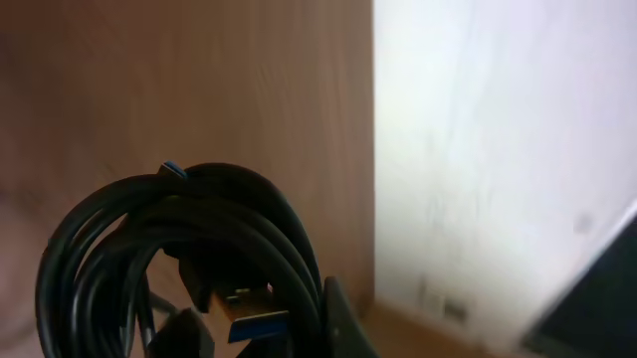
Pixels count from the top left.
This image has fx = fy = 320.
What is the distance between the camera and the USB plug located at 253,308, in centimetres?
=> 8.7 cm from the camera.
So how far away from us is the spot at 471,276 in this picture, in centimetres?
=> 70.2 cm, roughly.
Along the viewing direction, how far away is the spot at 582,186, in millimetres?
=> Looks like 441 mm.
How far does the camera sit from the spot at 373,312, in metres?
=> Maybe 0.996 m.
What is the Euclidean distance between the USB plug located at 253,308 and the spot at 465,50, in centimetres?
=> About 42.1 cm.
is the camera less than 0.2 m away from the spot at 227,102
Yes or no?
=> no
